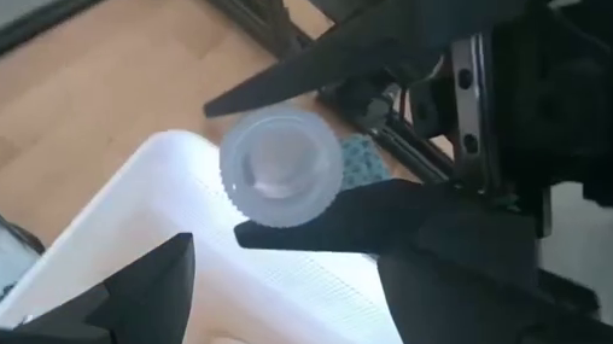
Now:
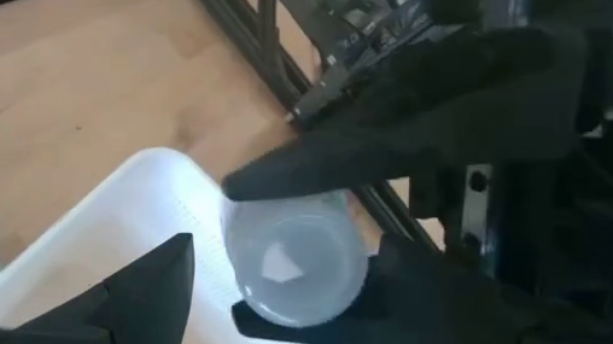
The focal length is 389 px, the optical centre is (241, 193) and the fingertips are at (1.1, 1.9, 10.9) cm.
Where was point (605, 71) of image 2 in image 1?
out of view
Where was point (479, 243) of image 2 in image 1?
[476, 140]
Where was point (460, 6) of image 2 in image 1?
out of view
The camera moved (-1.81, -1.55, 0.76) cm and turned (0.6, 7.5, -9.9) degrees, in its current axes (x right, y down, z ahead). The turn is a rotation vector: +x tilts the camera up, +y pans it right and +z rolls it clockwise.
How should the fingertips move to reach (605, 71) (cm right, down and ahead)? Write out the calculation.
In image 1: out of view, so can't triangulate
Depth by eye ≈ 9.7 cm
Right of the camera = (x − centre x) × depth / focal length = (605 − 241) × 9.7 / 389 = 9.1 cm
Down from the camera = (y − centre y) × depth / focal length = (71 − 193) × 9.7 / 389 = -3.0 cm
From the fingertips = (right, down, depth) − fingertips = (9.1, -3.0, 9.7) − (1.1, 1.9, 10.9) = (8.0, -4.9, -1.2) cm
Between the fingers? no
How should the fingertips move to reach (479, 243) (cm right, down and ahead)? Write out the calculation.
In image 1: (476, 140)
Lens distortion: small
Without the rotation = (476, 140) rotated by (-0.6, -7.5, 9.9) degrees = (416, 182)
Parallax in x = 416 − 479 = -63 px
Pixels from centre = 416 − 241 = 175 px
Depth = (focal length × move right − pixels from centre × move ahead) / parallax = (389 × (-1.81) − 175 × 0.76) / (-63) = (-704.09 − 133) / (-63) = -837.09 / (-63) = 13.3 cm
Right of the camera = (x − centre x) × depth / focal length = (479 − 241) × 13.3 / 389 = 8.1 cm
Down from the camera = (y − centre y) × depth / focal length = (243 − 193) × 13.3 / 389 = 1.7 cm
From the fingertips = (right, down, depth) − fingertips = (8.1, 1.7, 13.3) − (1.1, 1.9, 10.9) = (7.0, -0.2, 2.4) cm
Between the fingers? no
